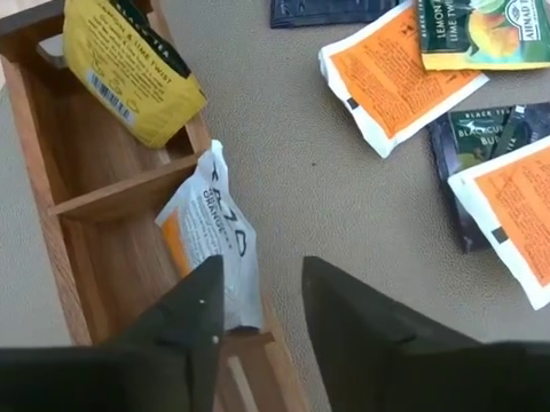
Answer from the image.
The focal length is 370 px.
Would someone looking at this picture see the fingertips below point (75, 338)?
No.
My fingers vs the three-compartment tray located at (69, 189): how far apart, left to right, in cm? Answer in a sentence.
I'd say 8.9 cm to the left.
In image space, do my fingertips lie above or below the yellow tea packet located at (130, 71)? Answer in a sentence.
The fingertips appear below the yellow tea packet located at (130, 71) in the picture.
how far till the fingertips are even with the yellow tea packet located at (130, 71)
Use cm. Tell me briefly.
Something like 6.2 cm.
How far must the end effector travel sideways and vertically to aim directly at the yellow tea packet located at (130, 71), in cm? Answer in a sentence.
Translate 5.1 cm to the left and 5.5 cm up.
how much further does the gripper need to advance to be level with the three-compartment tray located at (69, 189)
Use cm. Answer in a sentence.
I'd say 7.4 cm.
